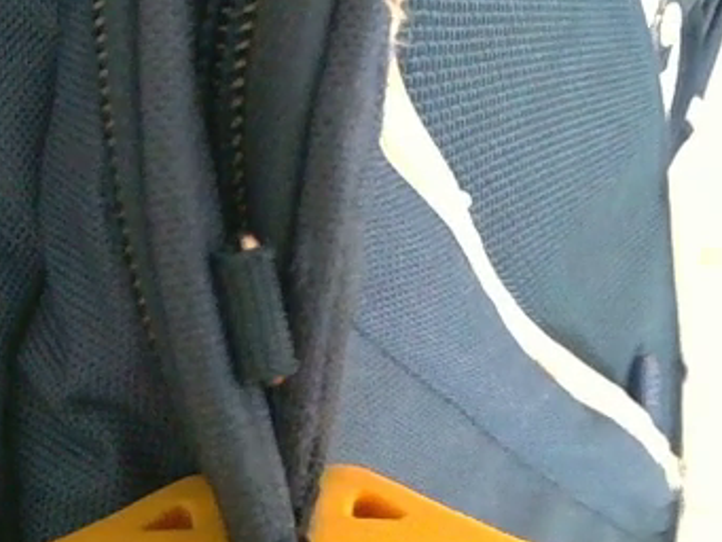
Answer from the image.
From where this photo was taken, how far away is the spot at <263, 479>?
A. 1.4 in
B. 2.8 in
B
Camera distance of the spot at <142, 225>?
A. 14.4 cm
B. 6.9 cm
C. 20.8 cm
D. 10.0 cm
B
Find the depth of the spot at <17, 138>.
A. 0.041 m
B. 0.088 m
B
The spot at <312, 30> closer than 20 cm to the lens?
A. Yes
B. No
A
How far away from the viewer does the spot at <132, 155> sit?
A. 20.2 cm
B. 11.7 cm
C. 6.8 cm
C
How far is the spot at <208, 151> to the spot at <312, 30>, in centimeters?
1.4 cm
